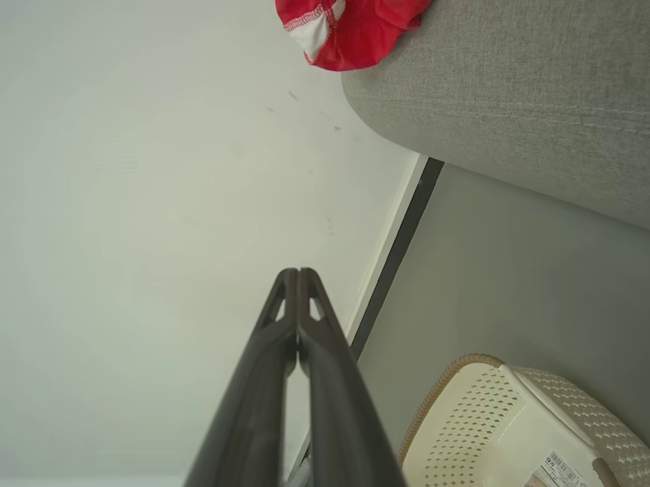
**What's the camera's distance to point column 391, row 120? Use cm. Use a full sentence.**
Looking through the camera, point column 391, row 120 is about 37.1 cm away.

**What's the camera depth reading for point column 502, row 337? Use cm. Use a full sentence.**
Looking through the camera, point column 502, row 337 is about 52.4 cm away.

**camera to point column 491, row 326 distance pls
Use cm. Use a full sentence.**
The camera sees point column 491, row 326 at a depth of 54.6 cm.

**Point column 175, row 384 — depth? Use cm. Use a full sentence.**
From the viewpoint of this photo, point column 175, row 384 is 78.1 cm away.

